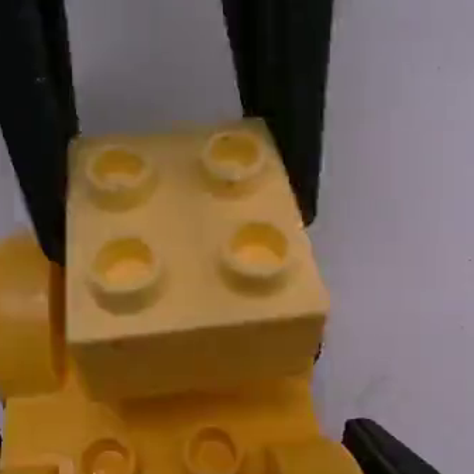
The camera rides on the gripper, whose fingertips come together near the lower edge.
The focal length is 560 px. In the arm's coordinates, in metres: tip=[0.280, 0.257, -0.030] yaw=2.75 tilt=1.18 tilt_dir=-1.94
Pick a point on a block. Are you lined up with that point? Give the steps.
Block: pixel (193, 258)
Where the gripper would land if lowered straight down: (177, 453)
Gap right in the image ≈ 0.003 m
Gap up in the image ≈ 0.010 m
Image right, in the arm's axes = (cos(yaw), sin(yaw)) = (cos(2.75), sin(2.75)) = (-0.924, 0.382)
Image up, in the arm's axes = (-sin(yaw), cos(yaw)) = (-0.382, -0.924)
Move = gap right · image right + gap up · image up = 0.003 · (-0.924, 0.382) + 0.010 · (-0.382, -0.924) = (-0.007, -0.008) m
Target = tip + move = (0.280, 0.257) + (-0.007, -0.008) = (0.273, 0.249) m
Length of the move = √((-0.007)² + (-0.008)²) = 0.011 m
Lined up (within 0.02 m)? 0.011 < 0.02, so yes
